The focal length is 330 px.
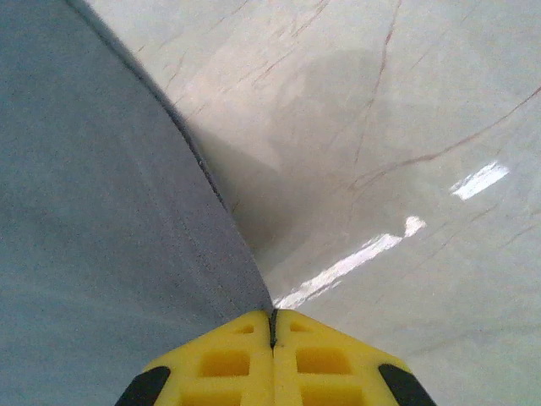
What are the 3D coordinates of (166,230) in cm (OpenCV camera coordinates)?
(-4.2, 1.1, 14.0)

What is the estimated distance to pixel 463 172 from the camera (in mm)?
113

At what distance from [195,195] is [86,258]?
0.066m

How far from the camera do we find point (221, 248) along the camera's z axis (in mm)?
128

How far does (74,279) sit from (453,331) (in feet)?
0.554

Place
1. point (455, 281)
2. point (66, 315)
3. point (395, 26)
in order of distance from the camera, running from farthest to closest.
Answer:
point (66, 315)
point (455, 281)
point (395, 26)

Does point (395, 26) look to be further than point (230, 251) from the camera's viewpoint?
No

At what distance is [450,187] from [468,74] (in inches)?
1.46

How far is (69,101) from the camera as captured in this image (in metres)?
0.137

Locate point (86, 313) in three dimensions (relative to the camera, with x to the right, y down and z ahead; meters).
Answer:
(-0.088, 0.054, 0.162)

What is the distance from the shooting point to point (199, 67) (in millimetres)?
120

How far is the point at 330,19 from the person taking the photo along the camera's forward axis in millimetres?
107

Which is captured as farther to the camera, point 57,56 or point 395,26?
point 57,56

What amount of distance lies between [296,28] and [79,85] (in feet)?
0.296

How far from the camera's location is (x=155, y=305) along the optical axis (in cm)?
15.2

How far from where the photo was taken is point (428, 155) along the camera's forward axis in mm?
114

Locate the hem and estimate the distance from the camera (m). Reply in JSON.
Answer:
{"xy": [101, 211], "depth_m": 0.145}

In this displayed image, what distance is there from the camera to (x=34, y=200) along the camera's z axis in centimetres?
15.1
